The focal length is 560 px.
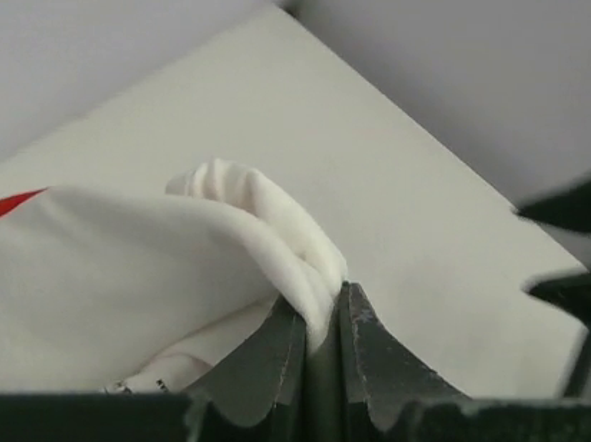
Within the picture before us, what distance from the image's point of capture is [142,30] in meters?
0.73

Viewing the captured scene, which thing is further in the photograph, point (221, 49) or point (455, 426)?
point (221, 49)

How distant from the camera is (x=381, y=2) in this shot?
2.851 feet

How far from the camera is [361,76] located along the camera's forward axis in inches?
36.60

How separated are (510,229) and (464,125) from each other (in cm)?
19.0

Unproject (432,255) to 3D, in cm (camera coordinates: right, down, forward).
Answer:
(19.5, 4.9, 78.6)

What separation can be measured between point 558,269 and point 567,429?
922 millimetres

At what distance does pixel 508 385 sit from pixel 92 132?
0.62 m

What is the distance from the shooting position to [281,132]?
0.81m

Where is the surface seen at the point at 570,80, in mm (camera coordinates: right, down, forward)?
(394, -201, 781)

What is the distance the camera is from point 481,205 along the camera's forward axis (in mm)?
871

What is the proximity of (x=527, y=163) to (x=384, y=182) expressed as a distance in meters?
0.26

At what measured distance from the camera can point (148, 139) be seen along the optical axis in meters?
0.72

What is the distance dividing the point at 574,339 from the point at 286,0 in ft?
2.35

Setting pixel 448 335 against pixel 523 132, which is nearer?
pixel 448 335

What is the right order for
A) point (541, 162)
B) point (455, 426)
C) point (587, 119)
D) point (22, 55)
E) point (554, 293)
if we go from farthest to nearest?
1. point (541, 162)
2. point (587, 119)
3. point (22, 55)
4. point (554, 293)
5. point (455, 426)

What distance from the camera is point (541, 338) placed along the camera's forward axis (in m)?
0.78

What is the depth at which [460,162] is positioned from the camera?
2.978 feet

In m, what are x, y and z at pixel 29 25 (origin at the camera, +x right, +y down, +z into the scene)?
(-0.263, -0.194, 0.572)

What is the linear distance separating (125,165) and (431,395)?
662mm

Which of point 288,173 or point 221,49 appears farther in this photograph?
point 221,49

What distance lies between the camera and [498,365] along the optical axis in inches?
28.73

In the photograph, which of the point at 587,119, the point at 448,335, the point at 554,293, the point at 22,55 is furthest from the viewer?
the point at 587,119
